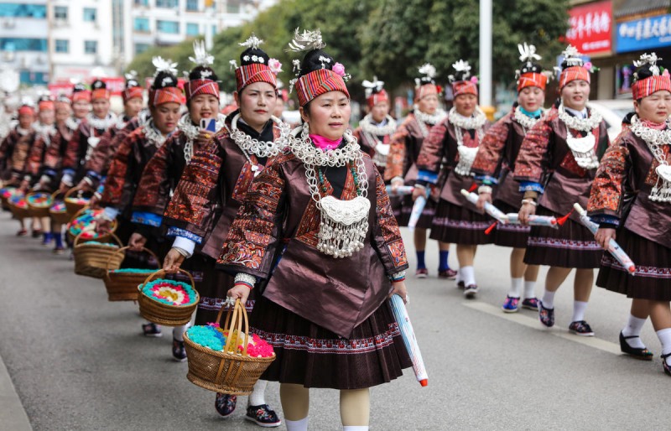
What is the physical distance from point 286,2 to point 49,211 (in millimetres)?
28543

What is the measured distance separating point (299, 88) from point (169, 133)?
3220 millimetres

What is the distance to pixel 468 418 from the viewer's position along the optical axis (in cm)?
522

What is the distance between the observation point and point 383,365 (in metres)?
4.04

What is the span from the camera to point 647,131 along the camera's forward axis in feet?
19.3

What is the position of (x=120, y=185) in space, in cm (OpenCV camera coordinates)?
(-175, -24, 729)

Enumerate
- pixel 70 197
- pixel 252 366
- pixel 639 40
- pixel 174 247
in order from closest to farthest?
pixel 252 366 → pixel 174 247 → pixel 70 197 → pixel 639 40

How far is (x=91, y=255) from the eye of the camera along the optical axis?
7.04 metres

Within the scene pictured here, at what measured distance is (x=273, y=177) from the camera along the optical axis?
4.12m

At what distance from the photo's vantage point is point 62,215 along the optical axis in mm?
11438

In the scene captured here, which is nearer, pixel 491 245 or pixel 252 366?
pixel 252 366

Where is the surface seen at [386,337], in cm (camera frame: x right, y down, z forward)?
(23, 56, 414)

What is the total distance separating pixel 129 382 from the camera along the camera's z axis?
20.5ft

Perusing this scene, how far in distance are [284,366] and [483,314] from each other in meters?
4.42

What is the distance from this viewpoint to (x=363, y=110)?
33.0 meters

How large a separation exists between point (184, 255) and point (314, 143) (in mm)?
1479

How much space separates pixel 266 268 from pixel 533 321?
14.0ft

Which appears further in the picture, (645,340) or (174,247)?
(645,340)

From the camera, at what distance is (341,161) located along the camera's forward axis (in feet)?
13.5

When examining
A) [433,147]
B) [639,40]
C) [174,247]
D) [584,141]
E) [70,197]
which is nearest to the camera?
[174,247]

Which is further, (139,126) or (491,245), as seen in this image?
(491,245)

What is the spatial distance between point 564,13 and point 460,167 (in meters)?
14.5

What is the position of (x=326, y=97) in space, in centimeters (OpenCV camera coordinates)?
(-4, -54, 411)
